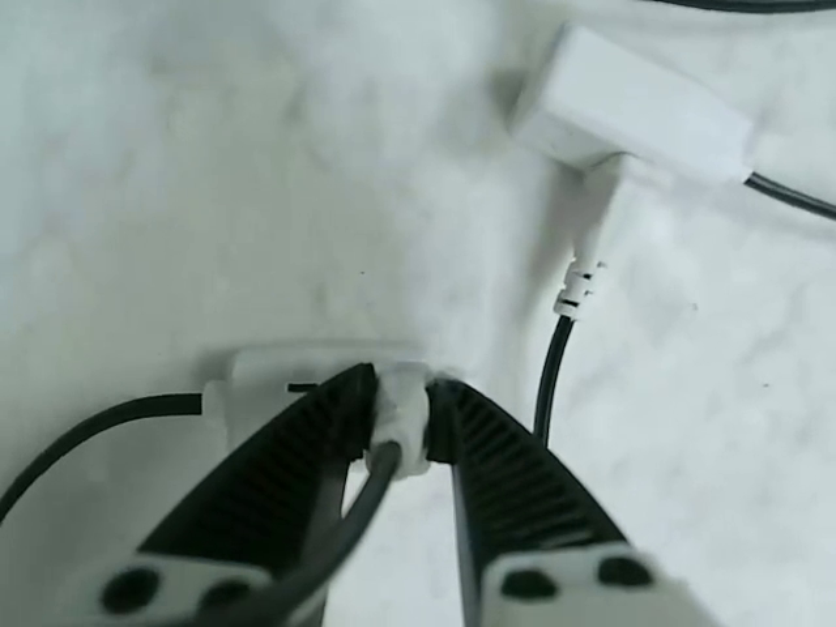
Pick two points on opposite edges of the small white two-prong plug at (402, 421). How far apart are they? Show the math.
Physical size ≈ 1.1 cm
Edges: (375, 420), (428, 422)
Apparent size = √((428 - 375)² + (422 - 420)²) = 53 px
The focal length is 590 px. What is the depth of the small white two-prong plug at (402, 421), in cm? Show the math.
Distance = focal length · physical size / apparent size = 590 · 1.1 / 53 = 12.2 cm
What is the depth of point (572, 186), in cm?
15.5
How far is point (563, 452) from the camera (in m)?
0.158
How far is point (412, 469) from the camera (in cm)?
12.4
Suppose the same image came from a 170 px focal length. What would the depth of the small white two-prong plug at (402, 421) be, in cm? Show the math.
Distance = focal length · physical size / apparent size = 170 · 1.1 / 53 = 3.5 cm
